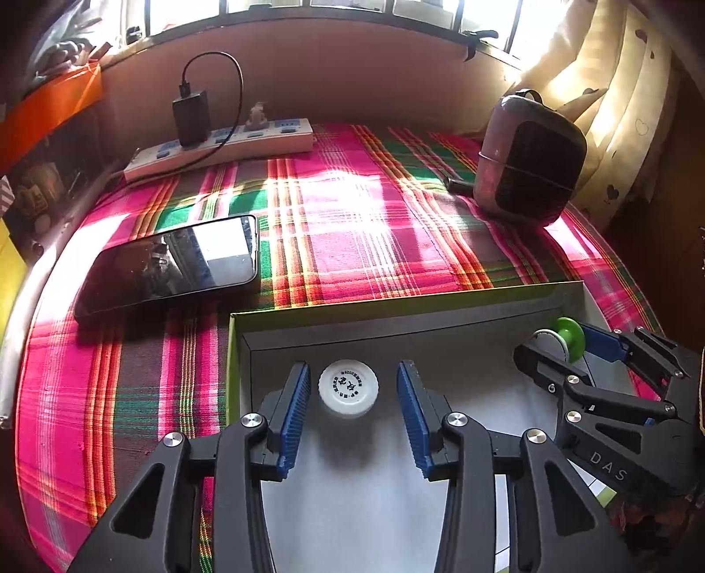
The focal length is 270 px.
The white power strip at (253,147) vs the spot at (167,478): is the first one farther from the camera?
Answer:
Yes
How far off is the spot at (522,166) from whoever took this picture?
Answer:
Approximately 19.4 centimetres
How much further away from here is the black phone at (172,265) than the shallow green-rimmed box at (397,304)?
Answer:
Approximately 2.7 centimetres
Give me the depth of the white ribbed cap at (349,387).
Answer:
Approximately 11.6 centimetres
